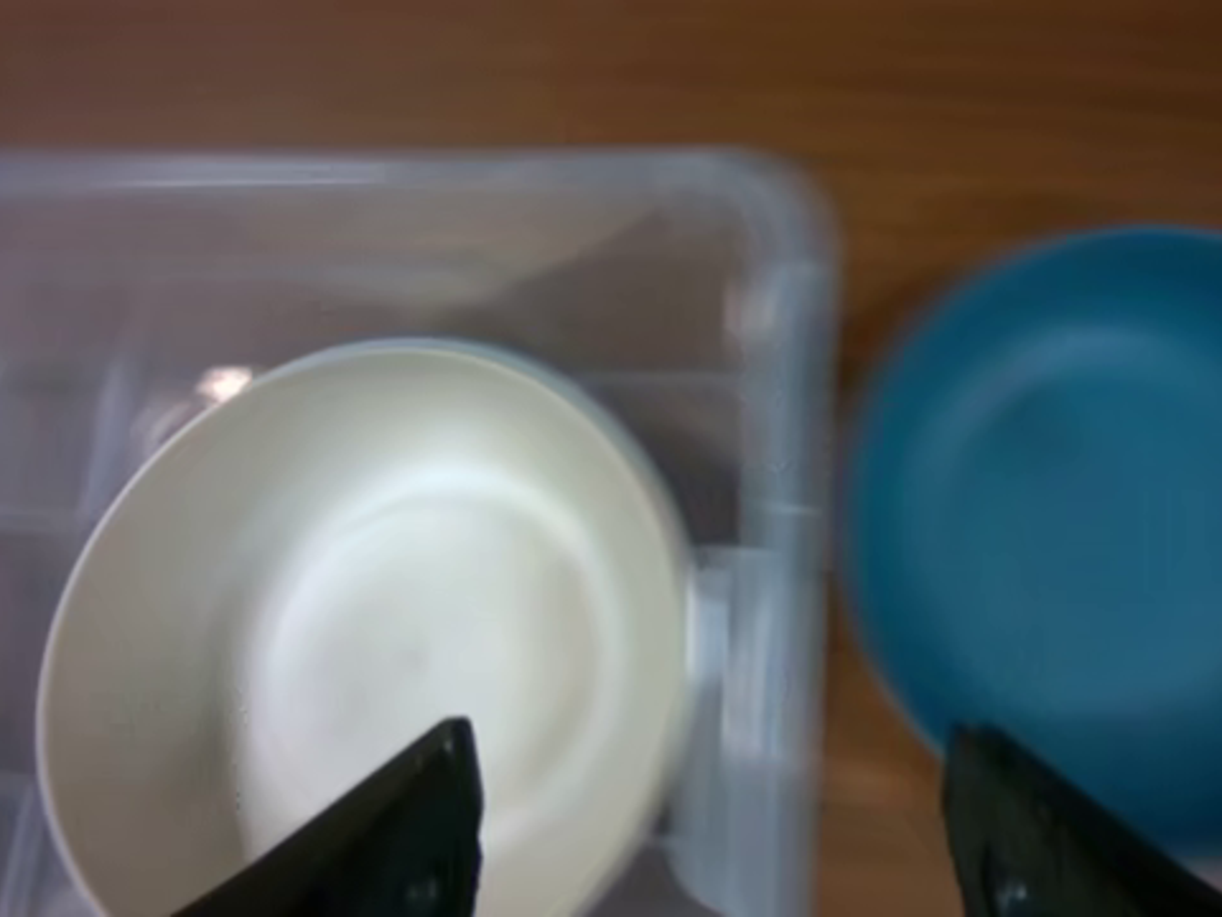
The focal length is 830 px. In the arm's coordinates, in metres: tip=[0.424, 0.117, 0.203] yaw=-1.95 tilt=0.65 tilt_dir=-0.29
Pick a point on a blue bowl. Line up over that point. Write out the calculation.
Blue bowl: pixel (1185, 526)
Going straight down, the gripper lands at: (761, 698)
Offset right in the picture ≈ 0.153 m
Offset up in the picture ≈ 0.056 m
Picture right, in the arm's axes = (cos(yaw), sin(yaw)) = (cos(-1.95), sin(-1.95)) = (-0.370, -0.929)
Picture up, in the arm's axes = (-sin(yaw), cos(yaw)) = (0.929, -0.370)
Move = offset right × picture right + offset up × picture up = 0.153 × (-0.370, -0.929) + 0.056 × (0.929, -0.370) = (-0.005, -0.163) m
Target = tip + move = (0.424, 0.117) + (-0.005, -0.163) = (0.419, -0.046) m
Length of the move = √((-0.005)² + (-0.163)²) = 0.163 m
Lined up already (within 0.02 m)? 0.163 ≥ 0.02, so no
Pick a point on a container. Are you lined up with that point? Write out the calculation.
Container: pixel (138, 276)
Going straight down, the gripper lands at: (761, 698)
Offset right in the picture ≈ -0.209 m
Offset up in the picture ≈ 0.129 m
Picture right, in the arm's axes = (cos(yaw), sin(yaw)) = (cos(-1.95), sin(-1.95)) = (-0.370, -0.929)
Picture up, in the arm's axes = (-sin(yaw), cos(yaw)) = (0.929, -0.370)
Move = offset right × picture right + offset up × picture up = -0.209 × (-0.370, -0.929) + 0.129 × (0.929, -0.370) = (0.197, 0.146) m
Target = tip + move = (0.424, 0.117) + (0.197, 0.146) = (0.621, 0.263) m
Length of the move = √(0.197² + 0.146²) = 0.245 m
Lined up (within 0.02 m)? 0.245 ≥ 0.02, so no
